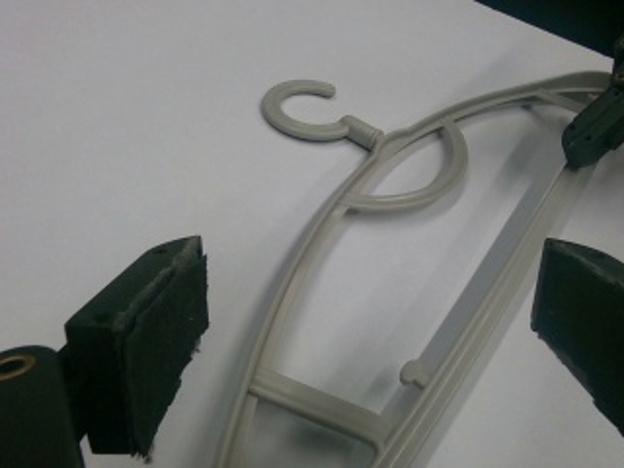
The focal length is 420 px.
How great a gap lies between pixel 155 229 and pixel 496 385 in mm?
171

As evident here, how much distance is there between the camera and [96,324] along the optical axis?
0.064 metres

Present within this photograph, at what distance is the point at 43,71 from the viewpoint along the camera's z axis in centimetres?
26.8

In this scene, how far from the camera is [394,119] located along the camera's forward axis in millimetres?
295

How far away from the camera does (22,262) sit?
0.184 metres

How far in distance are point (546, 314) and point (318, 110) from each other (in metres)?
0.226

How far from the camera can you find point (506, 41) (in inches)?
16.00

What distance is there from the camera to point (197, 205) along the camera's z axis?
8.59 inches

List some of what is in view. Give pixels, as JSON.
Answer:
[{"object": "hanger", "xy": [350, 205]}]

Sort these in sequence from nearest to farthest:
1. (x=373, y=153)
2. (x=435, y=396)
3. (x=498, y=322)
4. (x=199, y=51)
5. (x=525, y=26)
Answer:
(x=435, y=396) < (x=498, y=322) < (x=373, y=153) < (x=199, y=51) < (x=525, y=26)

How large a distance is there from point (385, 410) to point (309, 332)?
1.73 inches

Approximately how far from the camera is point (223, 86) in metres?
0.287

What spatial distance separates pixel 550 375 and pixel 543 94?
0.780 ft

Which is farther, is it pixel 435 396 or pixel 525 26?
pixel 525 26

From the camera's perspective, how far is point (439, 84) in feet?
1.097

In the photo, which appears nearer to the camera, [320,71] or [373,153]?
[373,153]

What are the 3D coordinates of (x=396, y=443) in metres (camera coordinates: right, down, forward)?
(0.031, 0.077, 0.154)

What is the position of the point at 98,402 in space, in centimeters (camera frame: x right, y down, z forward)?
(-3.3, 2.6, 6.7)
